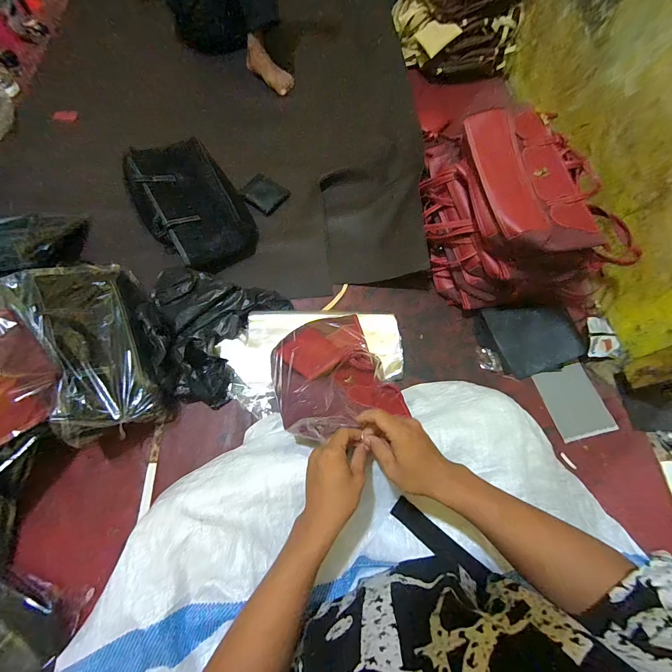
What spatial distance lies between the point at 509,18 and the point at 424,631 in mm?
1788

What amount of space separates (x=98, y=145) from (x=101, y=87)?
32.9cm

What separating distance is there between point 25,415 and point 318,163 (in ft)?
3.170

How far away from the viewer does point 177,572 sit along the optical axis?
40.8 cm

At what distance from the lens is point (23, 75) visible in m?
1.299

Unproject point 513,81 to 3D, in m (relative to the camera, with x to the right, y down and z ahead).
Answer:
(0.682, -0.977, 1.235)

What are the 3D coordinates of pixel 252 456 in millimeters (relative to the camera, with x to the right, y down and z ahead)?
(-133, 193, 515)

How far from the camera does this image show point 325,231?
941mm

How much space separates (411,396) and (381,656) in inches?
15.81

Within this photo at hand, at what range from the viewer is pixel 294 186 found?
1.008 m

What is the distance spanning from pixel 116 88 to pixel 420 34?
4.511ft

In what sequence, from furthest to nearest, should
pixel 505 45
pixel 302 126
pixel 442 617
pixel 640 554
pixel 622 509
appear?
1. pixel 505 45
2. pixel 302 126
3. pixel 622 509
4. pixel 640 554
5. pixel 442 617

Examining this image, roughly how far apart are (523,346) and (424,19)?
1334 mm

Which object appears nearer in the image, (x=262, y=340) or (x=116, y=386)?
(x=116, y=386)

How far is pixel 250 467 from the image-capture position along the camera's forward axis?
1.618ft

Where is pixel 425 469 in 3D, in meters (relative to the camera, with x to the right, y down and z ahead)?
(0.105, 0.158, 0.379)

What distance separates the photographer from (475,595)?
1.224 ft

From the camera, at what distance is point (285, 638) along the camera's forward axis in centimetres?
32.7

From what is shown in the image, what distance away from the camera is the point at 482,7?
1135mm

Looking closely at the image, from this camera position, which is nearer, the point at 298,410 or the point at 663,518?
the point at 298,410

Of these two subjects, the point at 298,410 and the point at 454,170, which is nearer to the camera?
the point at 298,410

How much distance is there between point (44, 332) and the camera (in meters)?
0.618

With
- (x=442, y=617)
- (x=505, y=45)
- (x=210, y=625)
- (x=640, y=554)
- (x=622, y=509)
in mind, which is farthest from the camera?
(x=505, y=45)
